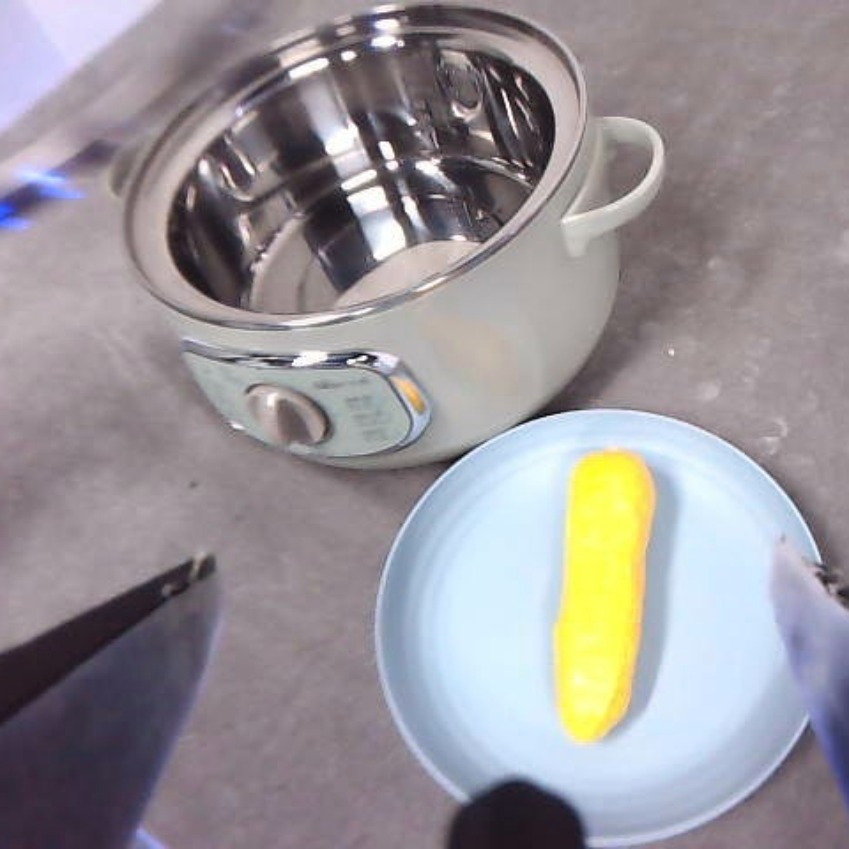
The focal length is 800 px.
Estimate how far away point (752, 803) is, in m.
0.318
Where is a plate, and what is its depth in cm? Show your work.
Position in the image: (474, 657)
Endpoints: (577, 808), (617, 409)
Span in pixels = √((617 − 577)² + (808 − 409)²) = 401 px
Real span ≈ 18.7 cm
Depth = focal length × real span / span in pixels = 800 × 18.7 / 401 = 37.3 cm
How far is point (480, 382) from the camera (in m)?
0.381
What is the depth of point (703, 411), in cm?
42.8
